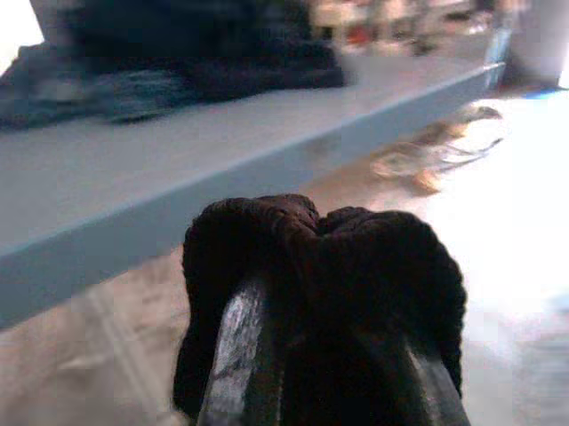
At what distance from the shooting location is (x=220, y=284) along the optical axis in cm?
8.2

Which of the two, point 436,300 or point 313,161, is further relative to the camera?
point 313,161

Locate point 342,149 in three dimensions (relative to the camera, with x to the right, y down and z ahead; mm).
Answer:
(53, -61, 347)

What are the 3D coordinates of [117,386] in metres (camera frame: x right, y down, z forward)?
(-0.417, 0.428, 0.888)

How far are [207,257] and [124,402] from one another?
958mm

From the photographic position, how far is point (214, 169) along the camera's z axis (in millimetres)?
265

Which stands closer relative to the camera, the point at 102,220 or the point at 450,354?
the point at 450,354

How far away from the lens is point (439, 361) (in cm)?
6.4

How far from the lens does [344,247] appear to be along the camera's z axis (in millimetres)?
64

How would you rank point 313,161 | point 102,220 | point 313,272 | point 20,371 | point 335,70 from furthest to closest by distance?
point 20,371 → point 335,70 → point 313,161 → point 102,220 → point 313,272

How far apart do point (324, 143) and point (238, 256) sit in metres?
0.265

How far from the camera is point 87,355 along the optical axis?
983 mm

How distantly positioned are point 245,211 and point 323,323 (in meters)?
0.025

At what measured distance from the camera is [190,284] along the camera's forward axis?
0.084 meters

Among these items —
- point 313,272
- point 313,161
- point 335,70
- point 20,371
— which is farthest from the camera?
point 20,371

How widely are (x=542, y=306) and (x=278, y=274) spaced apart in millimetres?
1198

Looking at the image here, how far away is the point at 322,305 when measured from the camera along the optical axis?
0.205 feet

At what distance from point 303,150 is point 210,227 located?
0.817 ft

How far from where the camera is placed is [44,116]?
1.318ft

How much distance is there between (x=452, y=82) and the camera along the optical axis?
437mm

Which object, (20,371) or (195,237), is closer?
(195,237)

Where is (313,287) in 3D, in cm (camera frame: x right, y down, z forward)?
(0.5, 1.3, 6.3)
